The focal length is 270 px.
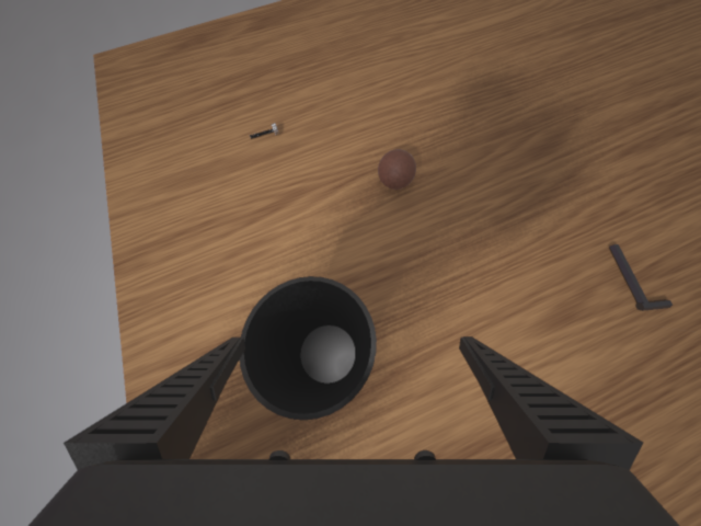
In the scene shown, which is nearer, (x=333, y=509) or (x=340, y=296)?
(x=333, y=509)

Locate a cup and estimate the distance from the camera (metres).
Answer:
[308, 347], 0.258 metres

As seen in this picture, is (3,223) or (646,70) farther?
(3,223)

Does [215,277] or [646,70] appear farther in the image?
[646,70]

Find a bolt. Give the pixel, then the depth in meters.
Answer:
(265,132), 0.356 meters

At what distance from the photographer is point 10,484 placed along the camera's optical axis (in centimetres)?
99.0

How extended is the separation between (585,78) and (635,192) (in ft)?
0.62

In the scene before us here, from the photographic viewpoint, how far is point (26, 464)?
101.2cm

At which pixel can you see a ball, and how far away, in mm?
(397,169), 289 mm

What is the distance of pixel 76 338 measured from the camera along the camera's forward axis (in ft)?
3.87

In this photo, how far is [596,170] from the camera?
0.32 metres

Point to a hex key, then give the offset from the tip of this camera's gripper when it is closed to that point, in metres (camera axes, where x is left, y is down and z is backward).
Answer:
[634, 283], offset (-0.273, -0.016, -0.141)

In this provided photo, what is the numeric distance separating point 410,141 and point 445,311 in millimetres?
219

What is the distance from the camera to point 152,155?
0.36 meters

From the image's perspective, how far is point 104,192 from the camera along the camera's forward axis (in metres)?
1.47

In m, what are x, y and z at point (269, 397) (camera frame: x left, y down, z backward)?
(0.046, 0.077, -0.157)

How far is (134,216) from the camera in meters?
0.33

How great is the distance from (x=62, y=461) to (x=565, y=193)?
1685 mm

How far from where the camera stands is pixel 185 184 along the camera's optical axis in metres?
0.34

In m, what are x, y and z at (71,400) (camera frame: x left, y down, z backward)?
(1.104, 0.544, -1.087)

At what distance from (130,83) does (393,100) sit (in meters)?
0.40
